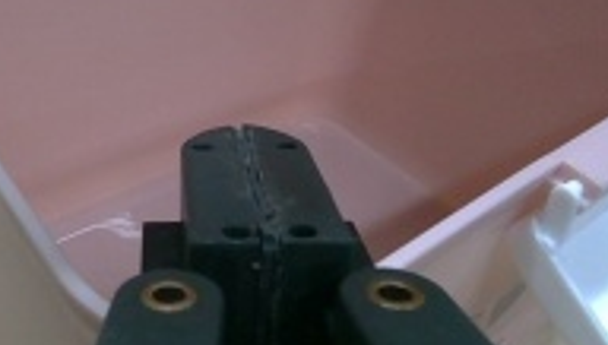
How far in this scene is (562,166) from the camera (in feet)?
0.460

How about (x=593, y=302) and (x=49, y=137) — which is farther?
(x=49, y=137)

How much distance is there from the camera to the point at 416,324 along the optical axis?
0.070m

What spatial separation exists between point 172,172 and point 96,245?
0.175ft

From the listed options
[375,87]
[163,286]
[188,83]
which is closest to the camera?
[163,286]

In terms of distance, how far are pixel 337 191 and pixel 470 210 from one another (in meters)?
0.217

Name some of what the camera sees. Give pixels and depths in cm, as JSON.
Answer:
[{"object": "box", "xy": [337, 58], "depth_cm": 32.6}]

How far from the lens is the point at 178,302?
0.074m

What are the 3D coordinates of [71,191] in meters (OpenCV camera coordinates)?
(-0.094, 0.008, 0.268)

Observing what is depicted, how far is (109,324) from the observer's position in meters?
0.066

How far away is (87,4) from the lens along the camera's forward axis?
22.4 centimetres

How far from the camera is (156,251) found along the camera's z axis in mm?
90

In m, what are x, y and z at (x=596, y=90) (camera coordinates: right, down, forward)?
(0.098, -0.029, 0.254)

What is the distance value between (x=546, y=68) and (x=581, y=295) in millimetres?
141

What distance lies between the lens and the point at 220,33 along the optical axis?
0.276 metres

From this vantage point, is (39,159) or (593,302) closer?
(593,302)

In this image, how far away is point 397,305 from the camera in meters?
0.073

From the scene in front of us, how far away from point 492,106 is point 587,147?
14.3 centimetres
